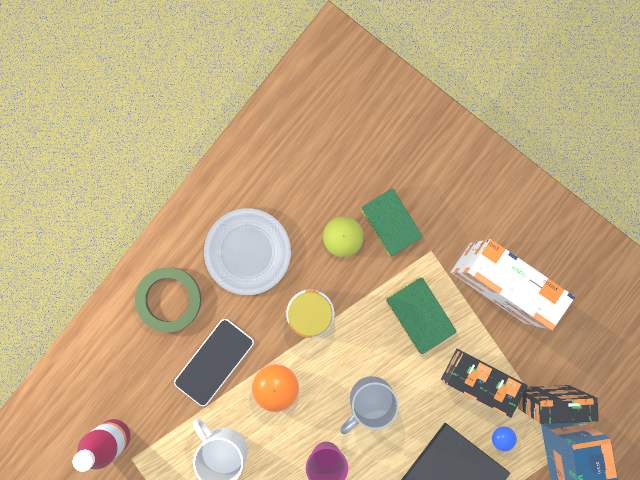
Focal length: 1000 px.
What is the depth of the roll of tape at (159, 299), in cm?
172.3
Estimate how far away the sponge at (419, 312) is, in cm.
171.6
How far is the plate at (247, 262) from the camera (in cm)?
173.3
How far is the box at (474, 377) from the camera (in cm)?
165.0
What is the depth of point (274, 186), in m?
1.752
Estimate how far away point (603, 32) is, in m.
2.416
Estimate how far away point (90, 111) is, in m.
2.404
